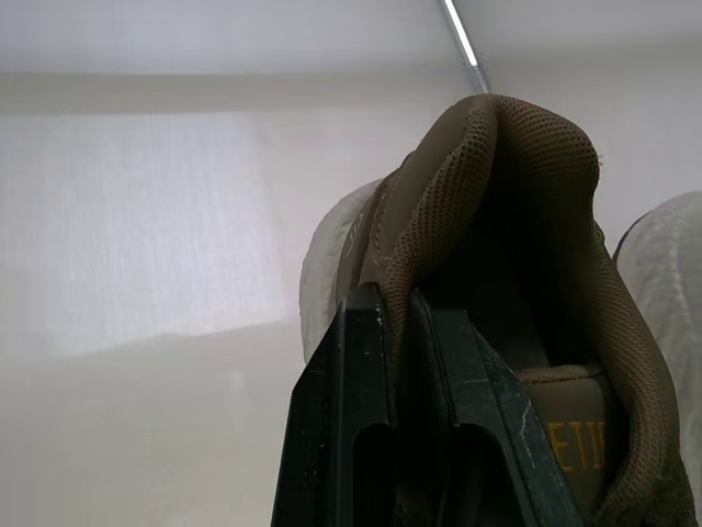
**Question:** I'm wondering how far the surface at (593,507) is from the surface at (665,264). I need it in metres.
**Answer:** 0.145 meters

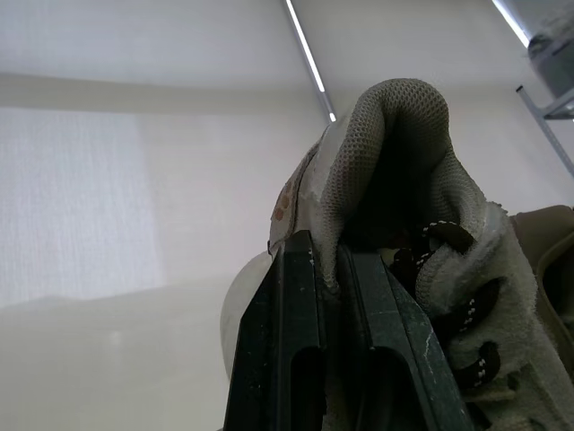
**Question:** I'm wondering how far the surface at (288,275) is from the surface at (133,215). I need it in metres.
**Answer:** 0.796 meters

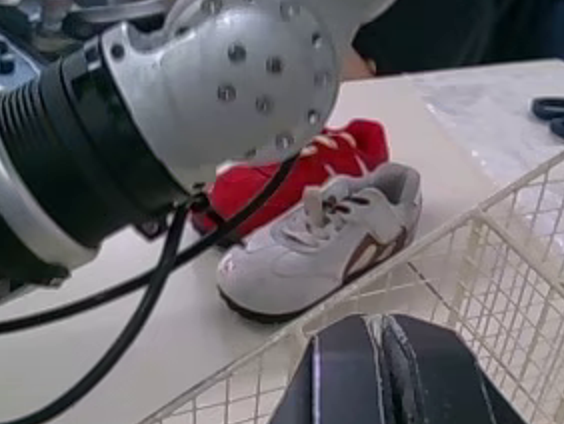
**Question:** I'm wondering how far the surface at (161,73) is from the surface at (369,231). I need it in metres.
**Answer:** 0.298 meters

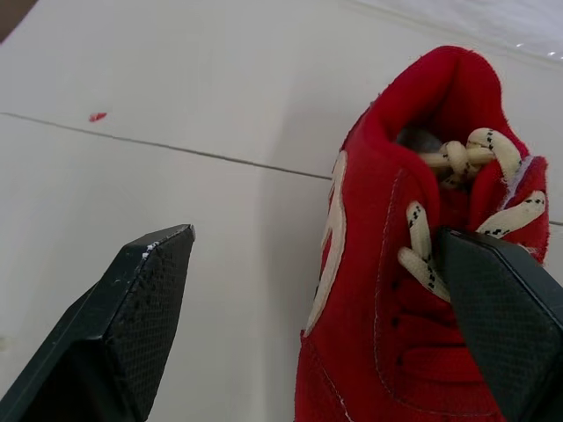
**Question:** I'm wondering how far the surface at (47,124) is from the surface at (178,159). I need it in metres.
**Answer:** 0.057 meters

